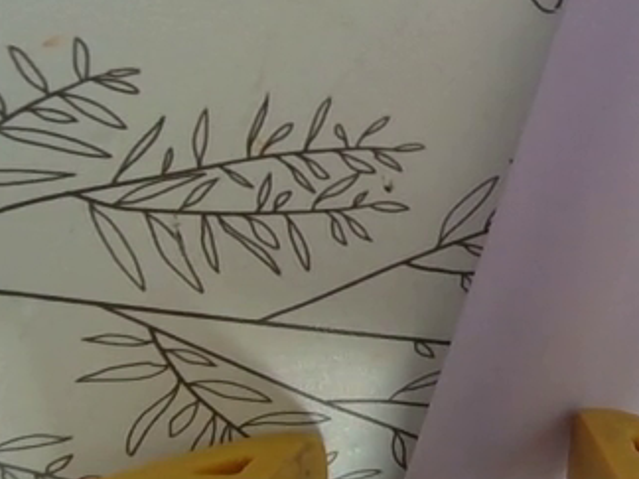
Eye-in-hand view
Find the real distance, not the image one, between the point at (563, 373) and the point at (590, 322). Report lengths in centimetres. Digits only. 0.8
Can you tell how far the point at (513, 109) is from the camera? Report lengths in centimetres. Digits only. 7.7
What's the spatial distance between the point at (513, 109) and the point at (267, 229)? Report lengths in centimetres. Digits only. 2.8
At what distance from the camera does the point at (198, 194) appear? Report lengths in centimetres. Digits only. 7.7
